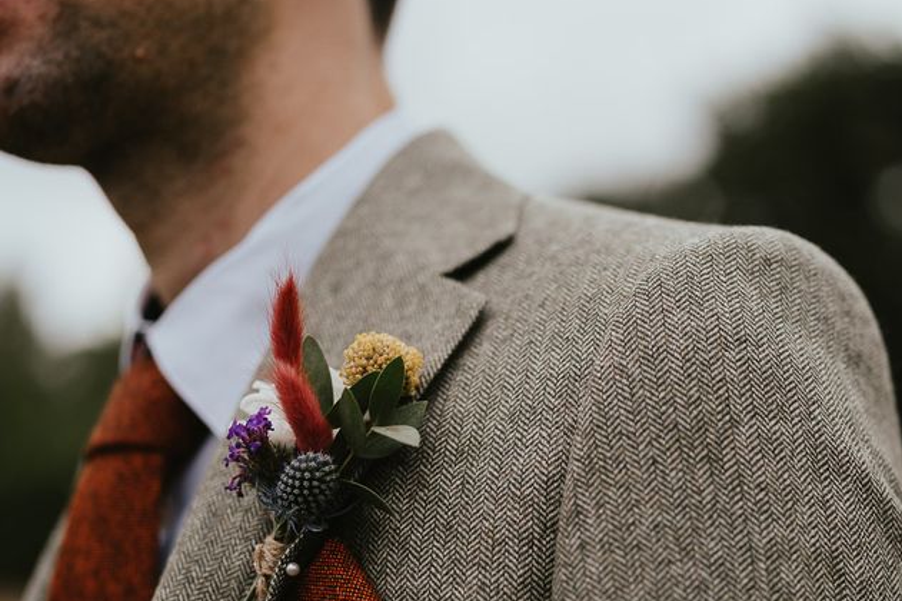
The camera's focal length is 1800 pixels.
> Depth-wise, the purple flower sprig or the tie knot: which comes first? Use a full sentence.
Weighing the purple flower sprig against the tie knot for camera distance, the nearer is the purple flower sprig.
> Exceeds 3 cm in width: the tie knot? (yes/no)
yes
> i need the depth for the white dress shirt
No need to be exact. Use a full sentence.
The white dress shirt appears at a camera distance of 74 cm.
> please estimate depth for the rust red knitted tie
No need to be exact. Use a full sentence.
The camera sees the rust red knitted tie at a depth of 72 cm.
